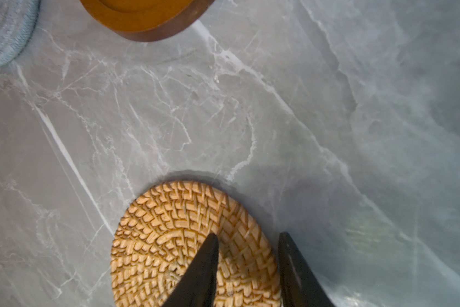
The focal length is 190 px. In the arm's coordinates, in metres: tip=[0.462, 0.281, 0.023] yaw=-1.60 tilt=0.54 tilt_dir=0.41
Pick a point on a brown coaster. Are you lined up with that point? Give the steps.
Brown coaster: pixel (148, 8)
Where the gripper would land: (250, 242)
Offset right in the image ~ -0.059 m
Offset up in the image ~ 0.120 m
Image right, in the arm's axes = (cos(yaw), sin(yaw)) = (cos(-1.60), sin(-1.60)) = (-0.029, -1.000)
Image up, in the arm's axes = (-sin(yaw), cos(yaw)) = (1.000, -0.029)
Move = offset right * image right + offset up * image up = -0.059 * (-0.029, -1.000) + 0.120 * (1.000, -0.029) = (0.122, 0.056) m
New position = tip + move = (0.462, 0.281) + (0.122, 0.056) = (0.584, 0.337) m
Length of the move = sqrt(0.122**2 + 0.056**2) = 0.134 m
Lined up (within 0.02 m)? 0.134 >= 0.02, so no
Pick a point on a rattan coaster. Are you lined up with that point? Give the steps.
Rattan coaster: pixel (168, 221)
Where the gripper would land: (250, 242)
Offset right in the image ~ -0.048 m
Offset up in the image ~ 0.006 m
Image right, in the arm's axes = (cos(yaw), sin(yaw)) = (cos(-1.60), sin(-1.60)) = (-0.029, -1.000)
Image up, in the arm's axes = (-sin(yaw), cos(yaw)) = (1.000, -0.029)
Move = offset right * image right + offset up * image up = -0.048 * (-0.029, -1.000) + 0.006 * (1.000, -0.029) = (0.007, 0.048) m
New position = tip + move = (0.462, 0.281) + (0.007, 0.048) = (0.469, 0.329) m
Length of the move = sqrt(0.007**2 + 0.048**2) = 0.049 m
Lined up (within 0.02 m)? 0.049 >= 0.02, so no
